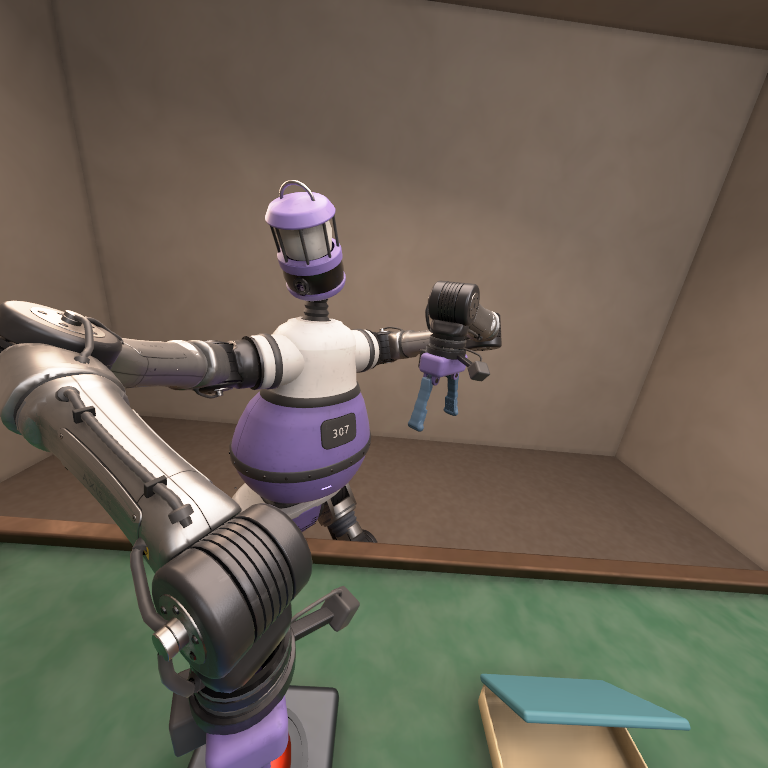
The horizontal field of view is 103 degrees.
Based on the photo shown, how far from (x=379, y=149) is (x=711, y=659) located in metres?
2.535

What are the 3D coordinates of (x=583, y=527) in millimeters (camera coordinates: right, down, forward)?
(1219, 877, 1869)

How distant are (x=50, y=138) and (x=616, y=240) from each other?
3.701 metres

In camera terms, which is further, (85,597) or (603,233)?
(603,233)

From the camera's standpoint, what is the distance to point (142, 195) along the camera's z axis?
2078mm

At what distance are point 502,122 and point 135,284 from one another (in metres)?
2.782

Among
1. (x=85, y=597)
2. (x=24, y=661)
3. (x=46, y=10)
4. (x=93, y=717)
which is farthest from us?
(x=46, y=10)

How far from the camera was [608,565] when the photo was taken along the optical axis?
0.535m

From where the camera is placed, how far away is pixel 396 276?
226.2cm

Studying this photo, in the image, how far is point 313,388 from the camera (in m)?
0.755

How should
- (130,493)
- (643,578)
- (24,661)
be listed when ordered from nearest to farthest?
1. (130,493)
2. (24,661)
3. (643,578)

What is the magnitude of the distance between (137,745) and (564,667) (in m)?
0.489

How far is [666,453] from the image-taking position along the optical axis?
2305mm

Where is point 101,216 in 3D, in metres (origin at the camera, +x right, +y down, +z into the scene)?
(-1.955, -1.159, 2.117)

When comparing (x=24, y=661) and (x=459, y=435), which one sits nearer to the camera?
(x=24, y=661)

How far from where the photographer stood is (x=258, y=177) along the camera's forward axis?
6.726ft

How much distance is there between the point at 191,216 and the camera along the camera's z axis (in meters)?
2.122

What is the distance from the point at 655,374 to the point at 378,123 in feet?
9.095

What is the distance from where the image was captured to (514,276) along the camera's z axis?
2.269m

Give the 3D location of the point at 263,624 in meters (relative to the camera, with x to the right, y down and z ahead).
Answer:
(-0.067, 0.134, 0.171)

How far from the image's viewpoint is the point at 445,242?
2190 millimetres

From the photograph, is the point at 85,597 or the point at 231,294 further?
the point at 231,294

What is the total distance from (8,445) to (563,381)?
3.749 m
